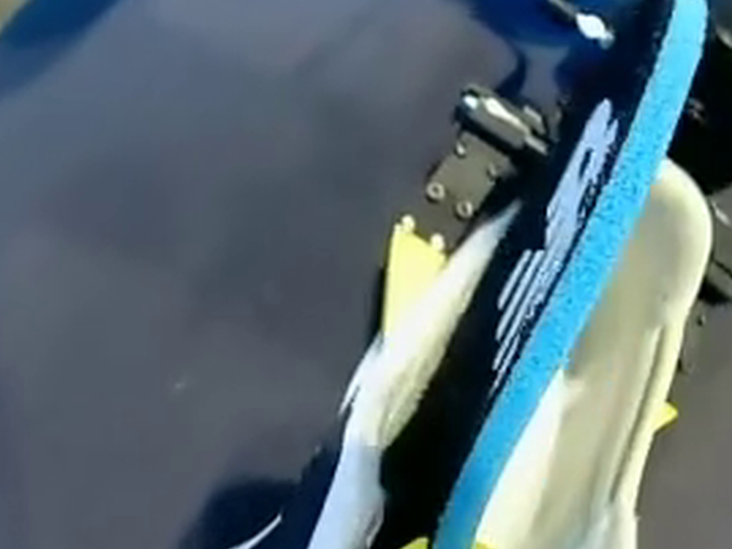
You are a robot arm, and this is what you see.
(1) Which one is more distant from the lens: the shoe at pixel [646, 414] or the spot at [297, 213]?
Solution: The spot at [297, 213], by depth.
(2) I'd like the distance from the camera to the spot at [722, 14]. No need to be exact.
Solution: Depth: 14 cm.
(3) The spot at [115, 294] is how far from the camera? No need to be exact.
Solution: 23 cm from the camera.
(4) Work out which of the spot at [540, 145] and the spot at [357, 294] is closer to the camera.
Solution: Looks like the spot at [540, 145].
